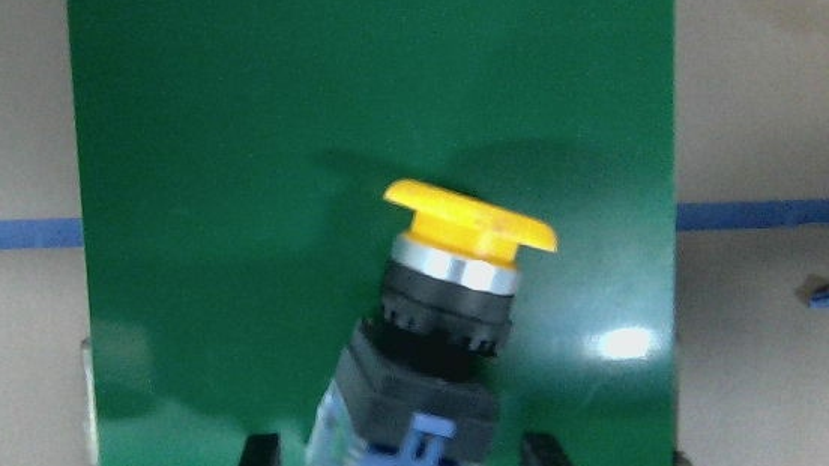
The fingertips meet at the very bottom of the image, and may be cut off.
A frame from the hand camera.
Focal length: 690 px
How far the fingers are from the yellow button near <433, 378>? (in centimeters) 2.4 cm
